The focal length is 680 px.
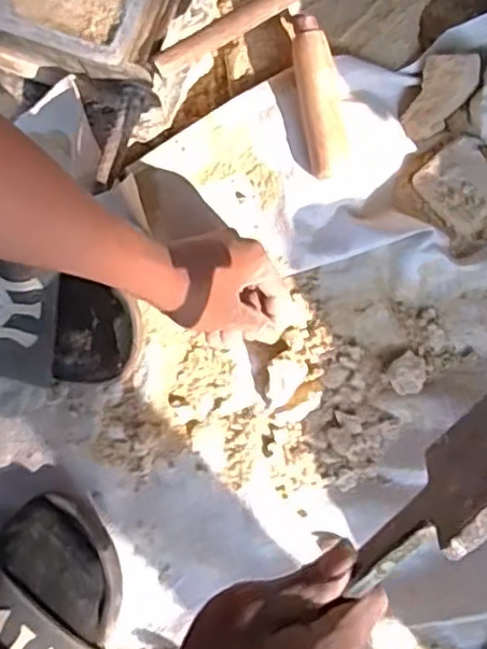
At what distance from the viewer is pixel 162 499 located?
1.888ft

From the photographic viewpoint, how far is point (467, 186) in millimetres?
564

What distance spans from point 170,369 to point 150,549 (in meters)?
0.14

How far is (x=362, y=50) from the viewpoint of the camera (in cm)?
56.7

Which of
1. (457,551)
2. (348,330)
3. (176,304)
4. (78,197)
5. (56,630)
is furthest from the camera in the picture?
(348,330)

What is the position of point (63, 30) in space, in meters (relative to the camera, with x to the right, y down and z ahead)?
(-0.132, -0.215, 0.463)

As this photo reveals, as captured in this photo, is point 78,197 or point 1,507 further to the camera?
point 1,507

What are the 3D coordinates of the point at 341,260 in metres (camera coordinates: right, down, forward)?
(0.083, -0.056, 0.577)

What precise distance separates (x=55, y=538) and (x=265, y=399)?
18.9 centimetres

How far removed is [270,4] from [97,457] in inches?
15.49

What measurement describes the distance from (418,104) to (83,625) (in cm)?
48.8

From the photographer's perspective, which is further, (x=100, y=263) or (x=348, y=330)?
(x=348, y=330)

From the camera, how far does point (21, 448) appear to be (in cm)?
56.6

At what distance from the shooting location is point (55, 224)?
382mm

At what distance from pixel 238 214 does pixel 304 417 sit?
17.6 centimetres

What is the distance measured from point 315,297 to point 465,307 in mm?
131

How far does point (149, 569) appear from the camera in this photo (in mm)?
564

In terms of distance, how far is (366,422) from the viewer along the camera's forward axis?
0.58 m

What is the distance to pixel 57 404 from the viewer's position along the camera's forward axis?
22.66 inches

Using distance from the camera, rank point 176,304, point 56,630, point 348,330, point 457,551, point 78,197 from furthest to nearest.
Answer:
1. point 348,330
2. point 56,630
3. point 176,304
4. point 78,197
5. point 457,551

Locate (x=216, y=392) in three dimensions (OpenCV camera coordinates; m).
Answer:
(-0.023, 0.054, 0.585)

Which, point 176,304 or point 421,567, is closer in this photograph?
point 176,304

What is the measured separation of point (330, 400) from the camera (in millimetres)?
580
